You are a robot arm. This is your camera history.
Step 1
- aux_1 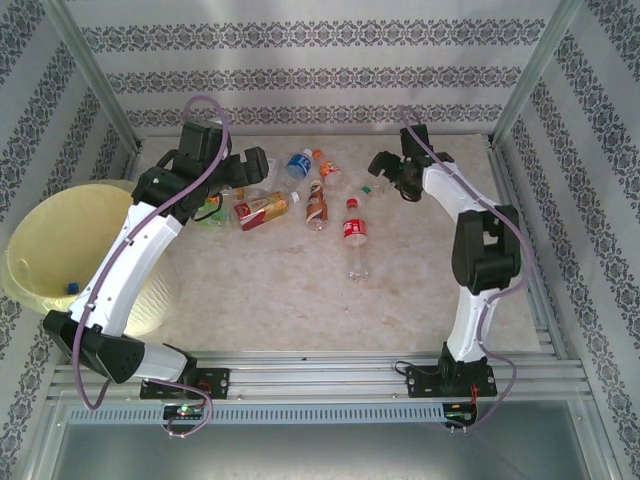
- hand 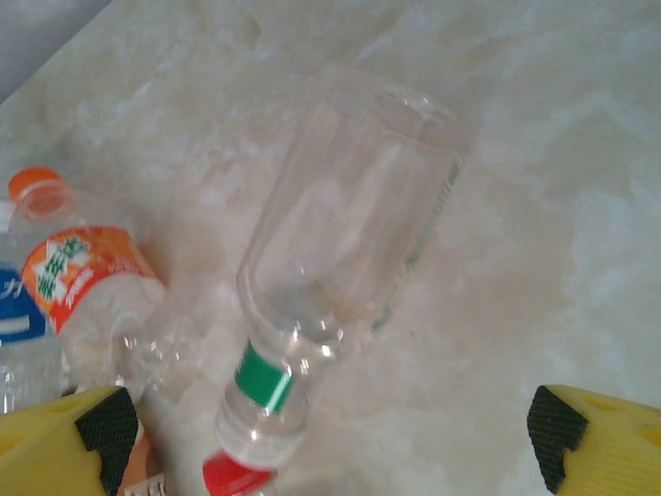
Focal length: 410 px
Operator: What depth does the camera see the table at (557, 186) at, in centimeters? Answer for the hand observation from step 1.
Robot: 16.2 centimeters
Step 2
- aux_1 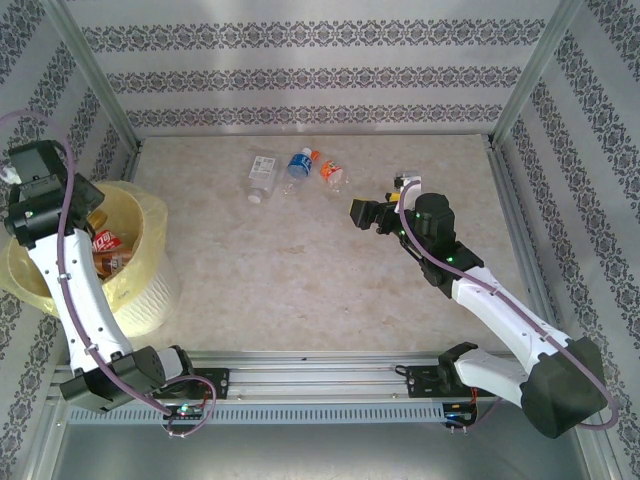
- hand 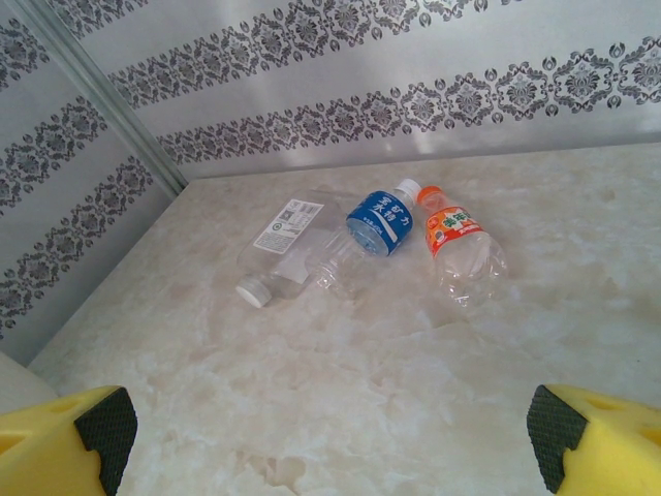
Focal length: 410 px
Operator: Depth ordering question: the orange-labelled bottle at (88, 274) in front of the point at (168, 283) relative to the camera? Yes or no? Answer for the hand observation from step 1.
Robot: yes
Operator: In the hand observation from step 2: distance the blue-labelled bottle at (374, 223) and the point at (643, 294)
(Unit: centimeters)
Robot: 24.1 centimeters
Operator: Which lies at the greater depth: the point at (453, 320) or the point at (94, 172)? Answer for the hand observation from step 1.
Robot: the point at (94, 172)
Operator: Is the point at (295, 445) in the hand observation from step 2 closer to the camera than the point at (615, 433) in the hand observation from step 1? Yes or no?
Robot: no
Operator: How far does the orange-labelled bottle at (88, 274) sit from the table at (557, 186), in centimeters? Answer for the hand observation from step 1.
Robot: 21.8 centimeters
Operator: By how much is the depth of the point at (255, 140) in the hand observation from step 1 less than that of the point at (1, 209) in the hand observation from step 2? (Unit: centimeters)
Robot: 41.8 centimeters
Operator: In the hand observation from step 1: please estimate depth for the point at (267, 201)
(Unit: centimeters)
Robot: 21.8 centimeters
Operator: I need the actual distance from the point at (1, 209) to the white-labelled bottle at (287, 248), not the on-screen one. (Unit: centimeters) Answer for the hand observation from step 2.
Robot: 50.6 centimeters
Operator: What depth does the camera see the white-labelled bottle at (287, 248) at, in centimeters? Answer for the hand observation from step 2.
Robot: 47.1 centimeters
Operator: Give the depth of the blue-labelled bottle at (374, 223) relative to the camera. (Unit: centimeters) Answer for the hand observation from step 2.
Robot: 43.1 centimeters
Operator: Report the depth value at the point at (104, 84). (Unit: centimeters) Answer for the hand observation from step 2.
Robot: 73.8 centimeters
